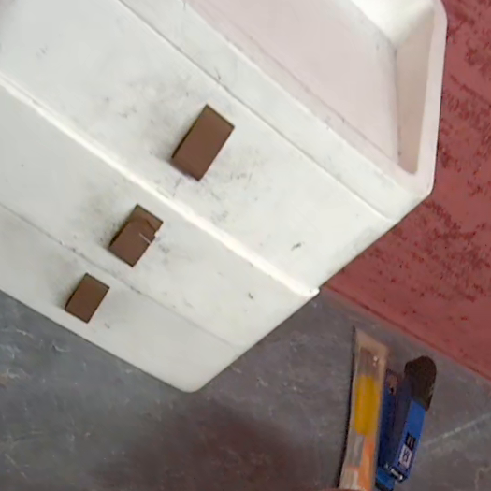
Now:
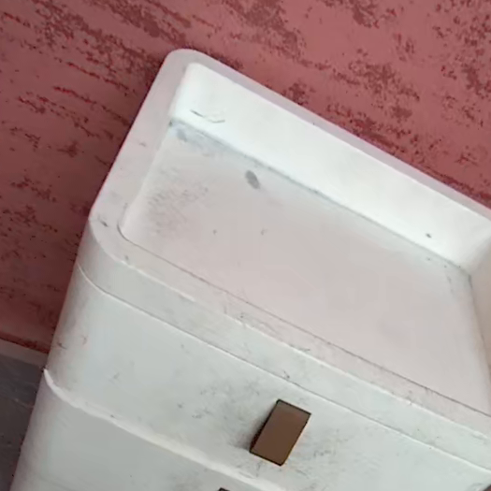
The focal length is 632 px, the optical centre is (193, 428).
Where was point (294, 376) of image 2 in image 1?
[225, 77]
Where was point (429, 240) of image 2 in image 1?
[365, 2]
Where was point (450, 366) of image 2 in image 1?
[365, 116]
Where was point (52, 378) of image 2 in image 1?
out of view
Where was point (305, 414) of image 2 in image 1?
[229, 127]
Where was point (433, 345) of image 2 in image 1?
[353, 94]
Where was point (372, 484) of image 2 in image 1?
[279, 218]
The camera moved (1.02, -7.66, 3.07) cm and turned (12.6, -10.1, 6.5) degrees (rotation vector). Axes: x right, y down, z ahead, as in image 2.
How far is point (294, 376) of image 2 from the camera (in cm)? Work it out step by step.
In image 1: (225, 77)
Lens distortion: small, but non-square pixels can throw off triangulation
Estimated depth ≈ 32.7 cm
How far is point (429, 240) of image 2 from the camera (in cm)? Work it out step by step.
In image 1: (365, 2)
Lens distortion: small, but non-square pixels can throw off triangulation
Estimated depth ≈ 45.6 cm
